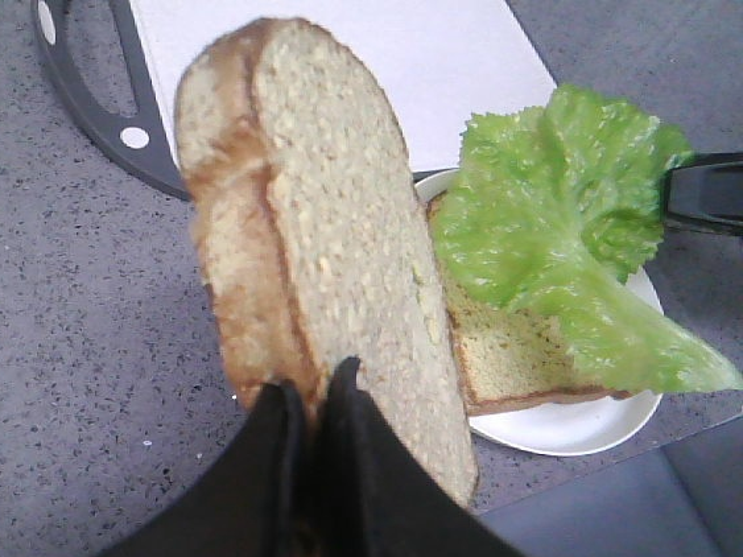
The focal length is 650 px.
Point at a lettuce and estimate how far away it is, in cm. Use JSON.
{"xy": [548, 217], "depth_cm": 31.5}
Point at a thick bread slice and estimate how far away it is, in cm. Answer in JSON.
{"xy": [310, 234], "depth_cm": 13.1}
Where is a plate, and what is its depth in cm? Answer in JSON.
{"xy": [589, 428], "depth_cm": 35.6}
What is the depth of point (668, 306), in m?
0.42
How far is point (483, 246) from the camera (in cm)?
32.7
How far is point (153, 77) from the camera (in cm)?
40.2
